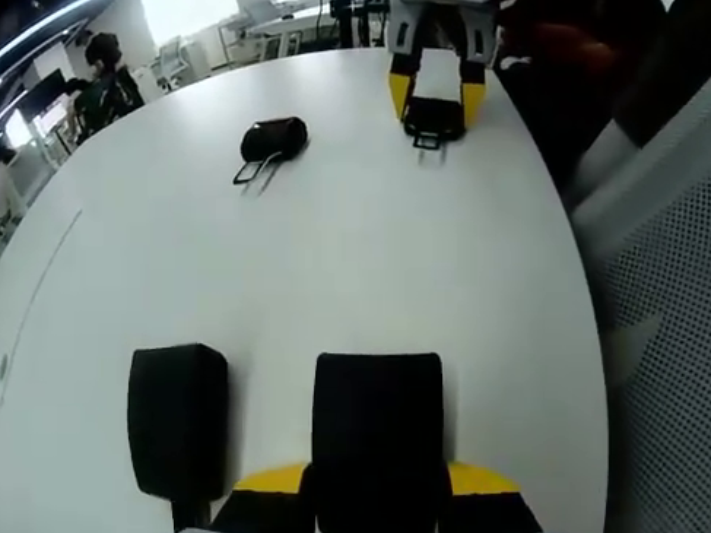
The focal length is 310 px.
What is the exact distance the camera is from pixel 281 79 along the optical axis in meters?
0.412

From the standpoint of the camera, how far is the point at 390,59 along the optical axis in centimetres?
42.3

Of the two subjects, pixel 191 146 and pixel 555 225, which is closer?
pixel 555 225

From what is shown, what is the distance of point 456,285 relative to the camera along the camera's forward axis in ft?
0.531

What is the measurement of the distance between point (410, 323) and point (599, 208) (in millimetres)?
165

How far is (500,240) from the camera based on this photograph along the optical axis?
177 millimetres

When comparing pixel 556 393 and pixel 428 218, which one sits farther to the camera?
pixel 428 218

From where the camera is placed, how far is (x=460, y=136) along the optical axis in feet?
0.820

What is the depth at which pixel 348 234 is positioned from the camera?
0.191 meters

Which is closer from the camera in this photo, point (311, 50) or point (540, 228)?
point (540, 228)

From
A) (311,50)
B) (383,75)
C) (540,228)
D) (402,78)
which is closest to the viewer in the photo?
(540,228)

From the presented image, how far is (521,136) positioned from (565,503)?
11.68 inches

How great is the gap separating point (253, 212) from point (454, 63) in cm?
41.0

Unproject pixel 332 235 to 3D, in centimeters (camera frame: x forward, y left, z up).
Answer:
(19.2, 1.5, 1.9)

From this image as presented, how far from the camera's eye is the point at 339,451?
0.297ft

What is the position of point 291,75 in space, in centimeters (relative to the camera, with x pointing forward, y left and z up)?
(41.9, 10.4, 30.9)

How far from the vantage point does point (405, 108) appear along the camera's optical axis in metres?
0.266

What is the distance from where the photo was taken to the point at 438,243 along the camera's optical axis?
0.180m

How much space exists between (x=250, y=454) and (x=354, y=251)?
0.125 m

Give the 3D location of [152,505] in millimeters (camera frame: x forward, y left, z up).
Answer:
(103, 116, -123)

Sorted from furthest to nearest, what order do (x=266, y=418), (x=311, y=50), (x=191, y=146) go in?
(x=311, y=50), (x=191, y=146), (x=266, y=418)

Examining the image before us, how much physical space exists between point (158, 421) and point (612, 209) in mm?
292

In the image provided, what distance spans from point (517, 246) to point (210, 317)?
19.1 centimetres
